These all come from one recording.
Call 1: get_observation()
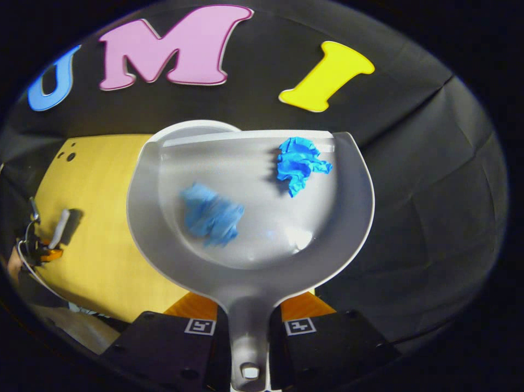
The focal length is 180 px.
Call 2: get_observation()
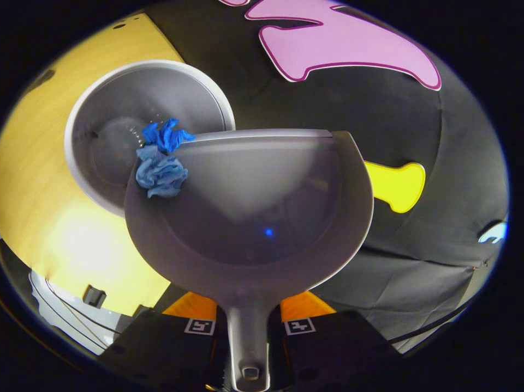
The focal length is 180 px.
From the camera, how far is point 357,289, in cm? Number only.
50.8

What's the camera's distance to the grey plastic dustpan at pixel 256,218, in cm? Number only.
15.2

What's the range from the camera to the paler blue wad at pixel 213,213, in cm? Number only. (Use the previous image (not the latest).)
14.5

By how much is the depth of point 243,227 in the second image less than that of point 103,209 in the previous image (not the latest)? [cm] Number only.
22.0

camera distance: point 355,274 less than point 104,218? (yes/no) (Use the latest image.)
no

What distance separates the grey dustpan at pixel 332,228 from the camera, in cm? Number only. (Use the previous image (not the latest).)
14.1

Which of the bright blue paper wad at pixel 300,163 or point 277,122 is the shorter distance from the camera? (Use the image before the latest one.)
bright blue paper wad at pixel 300,163

